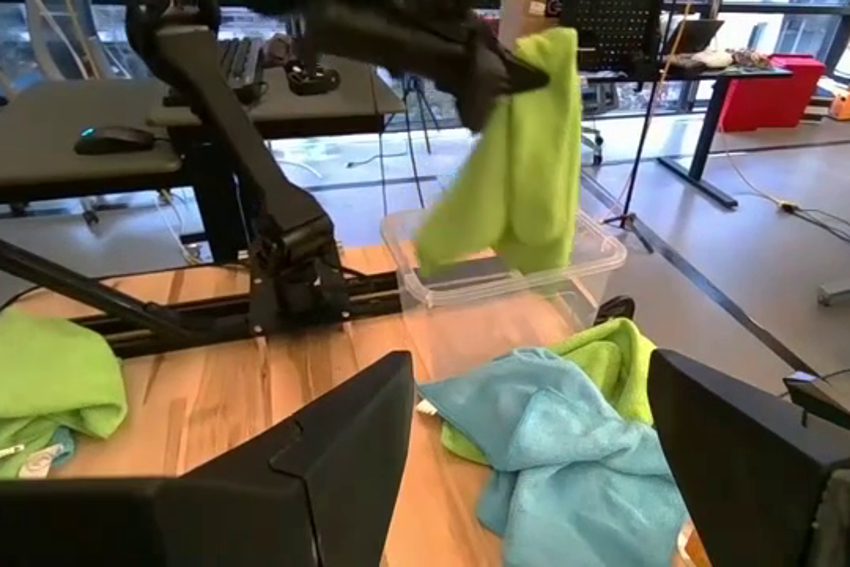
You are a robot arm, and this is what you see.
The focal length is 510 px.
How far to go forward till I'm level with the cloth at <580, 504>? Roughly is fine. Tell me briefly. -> 268 mm or so.
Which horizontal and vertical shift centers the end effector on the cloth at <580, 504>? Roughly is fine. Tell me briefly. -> 71 mm right and 297 mm down to line up with the cloth at <580, 504>.
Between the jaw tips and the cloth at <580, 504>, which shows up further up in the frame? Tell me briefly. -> In the frame, the jaw tips appear further up.
